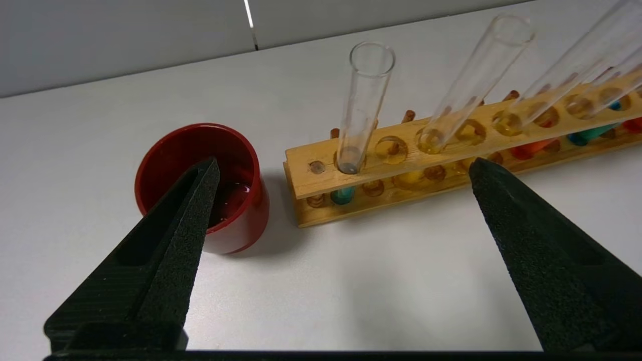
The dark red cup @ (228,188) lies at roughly 293 mm from the camera.
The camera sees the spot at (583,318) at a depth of 68 mm.
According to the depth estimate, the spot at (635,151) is 319 mm from the camera.
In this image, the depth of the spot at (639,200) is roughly 299 mm.
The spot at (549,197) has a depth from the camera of 300 mm.
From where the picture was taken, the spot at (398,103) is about 342 mm away.
